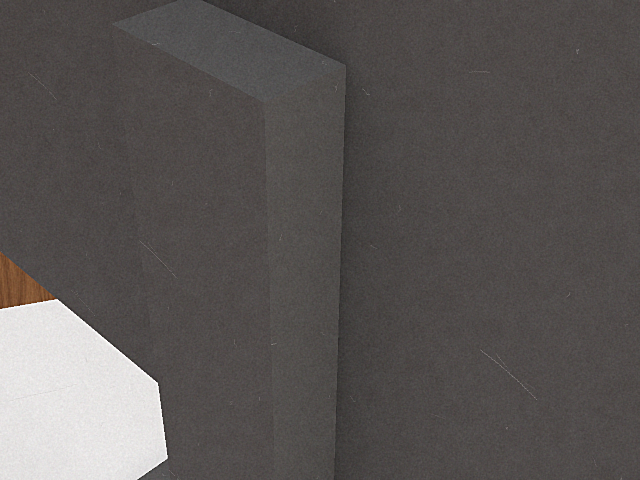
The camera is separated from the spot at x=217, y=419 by 28 cm.
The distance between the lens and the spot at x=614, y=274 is 19 cm.
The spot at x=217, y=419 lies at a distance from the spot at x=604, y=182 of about 15 cm.
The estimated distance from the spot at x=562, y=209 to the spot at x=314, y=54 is 7 cm.
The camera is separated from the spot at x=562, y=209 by 19 cm.
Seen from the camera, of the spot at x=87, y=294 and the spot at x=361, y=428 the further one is the spot at x=87, y=294.
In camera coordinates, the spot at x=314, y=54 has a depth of 22 cm.
